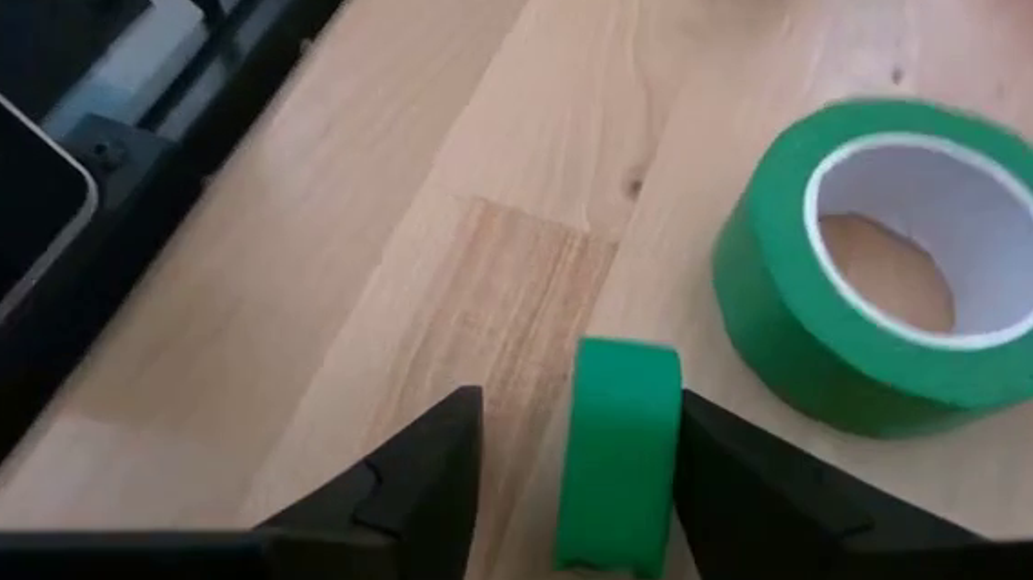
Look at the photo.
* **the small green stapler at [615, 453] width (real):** 1.7 centimetres
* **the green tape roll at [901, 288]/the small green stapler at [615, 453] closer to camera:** the small green stapler
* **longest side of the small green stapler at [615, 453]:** 3.7 centimetres
